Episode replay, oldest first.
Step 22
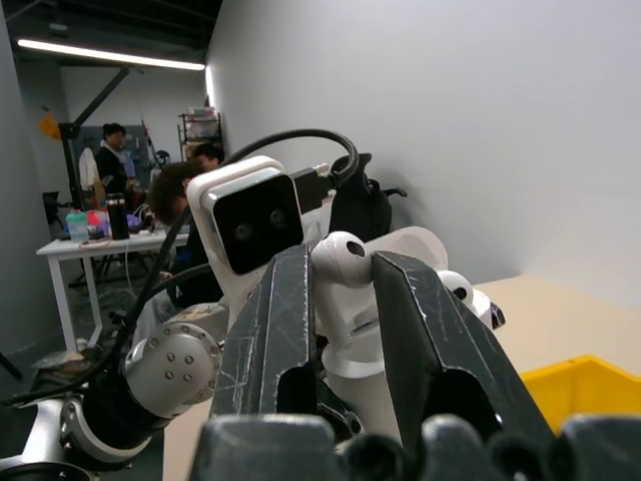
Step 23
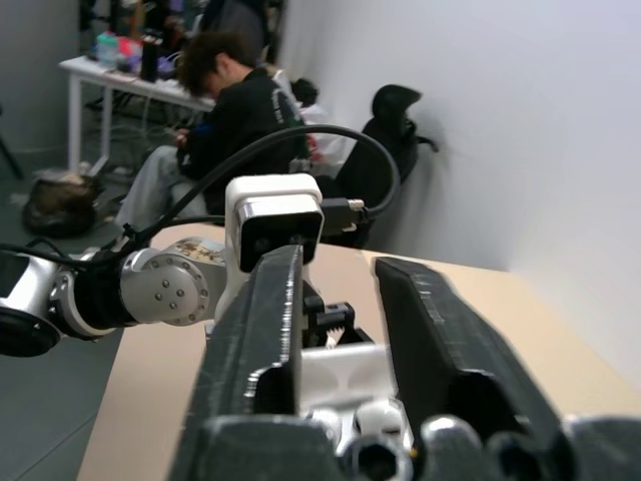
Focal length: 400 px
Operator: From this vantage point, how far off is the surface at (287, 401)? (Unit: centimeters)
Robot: 6.1cm.
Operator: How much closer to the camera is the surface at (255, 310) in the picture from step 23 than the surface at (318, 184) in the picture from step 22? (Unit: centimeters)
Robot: 13.8cm.
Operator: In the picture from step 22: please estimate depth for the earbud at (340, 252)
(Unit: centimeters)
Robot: 10.1cm.
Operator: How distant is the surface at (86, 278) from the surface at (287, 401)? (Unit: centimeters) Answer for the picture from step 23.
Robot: 28.9cm.
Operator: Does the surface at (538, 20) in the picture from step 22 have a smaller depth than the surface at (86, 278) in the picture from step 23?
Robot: No.
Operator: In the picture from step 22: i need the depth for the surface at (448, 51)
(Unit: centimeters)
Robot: 99.3cm.
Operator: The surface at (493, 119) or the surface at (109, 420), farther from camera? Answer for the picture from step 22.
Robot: The surface at (493, 119).
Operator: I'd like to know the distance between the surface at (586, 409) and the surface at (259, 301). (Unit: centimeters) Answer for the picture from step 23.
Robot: 64.9cm.
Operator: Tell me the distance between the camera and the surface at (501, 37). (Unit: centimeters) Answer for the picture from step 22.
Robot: 84.0cm.
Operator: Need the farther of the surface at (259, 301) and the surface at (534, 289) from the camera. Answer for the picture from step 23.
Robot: The surface at (534, 289).
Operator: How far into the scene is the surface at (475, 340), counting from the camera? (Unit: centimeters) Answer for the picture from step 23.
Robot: 6.4cm.
